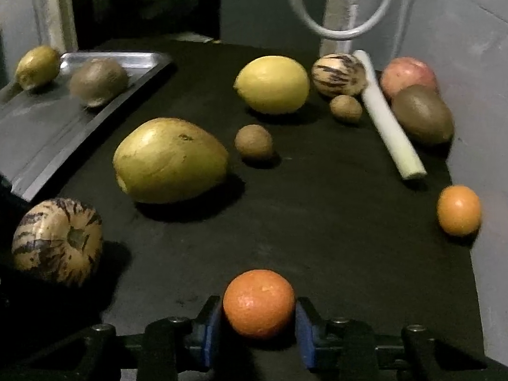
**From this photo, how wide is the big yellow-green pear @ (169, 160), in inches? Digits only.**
2.6

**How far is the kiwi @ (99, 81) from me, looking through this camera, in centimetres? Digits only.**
28.2

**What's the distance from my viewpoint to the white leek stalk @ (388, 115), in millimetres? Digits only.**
283

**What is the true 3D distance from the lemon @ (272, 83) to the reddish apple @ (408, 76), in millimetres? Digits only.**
148

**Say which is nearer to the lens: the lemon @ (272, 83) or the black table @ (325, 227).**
black table

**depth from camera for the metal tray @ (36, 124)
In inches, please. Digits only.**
11.5

